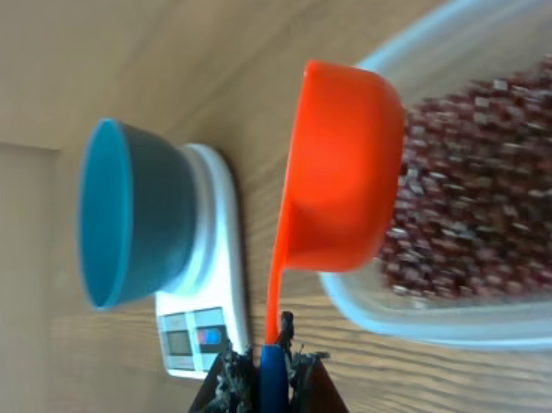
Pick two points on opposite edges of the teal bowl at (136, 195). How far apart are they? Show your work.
Actual size ≈ 13.8 cm
Opposite edges: (136, 129), (136, 298)
Size in pixels = 298 - 129 = 169 px
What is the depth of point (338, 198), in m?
0.13
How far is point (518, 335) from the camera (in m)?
0.15
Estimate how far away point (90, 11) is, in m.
0.62
